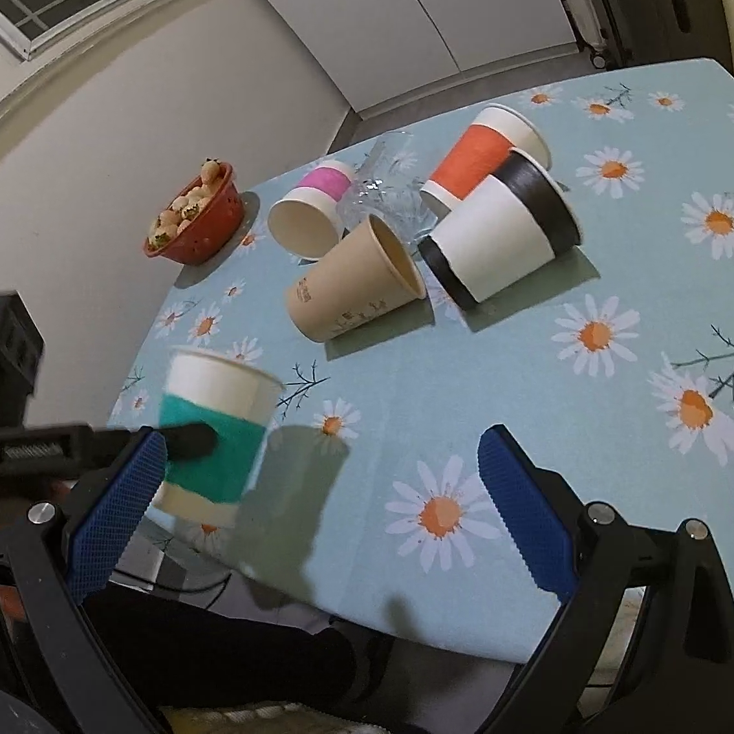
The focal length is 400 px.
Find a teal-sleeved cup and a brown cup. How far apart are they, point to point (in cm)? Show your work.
Teal-sleeved cup: pixel (218, 390), depth ≈ 19.9 cm
Brown cup: pixel (365, 277), depth ≈ 25.4 cm
Gap in the image plane ≈ 10.4 cm
Depth gap = 25.4 - 19.9 = 5.5 cm
Straight-line distance = sqrt(gap in the image plane^2 + depth gap^2) = sqrt(10.4^2 + 5.5^2) = 11.8 cm
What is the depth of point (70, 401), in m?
0.667
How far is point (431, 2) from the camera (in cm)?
103.8
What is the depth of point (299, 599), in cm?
20.5
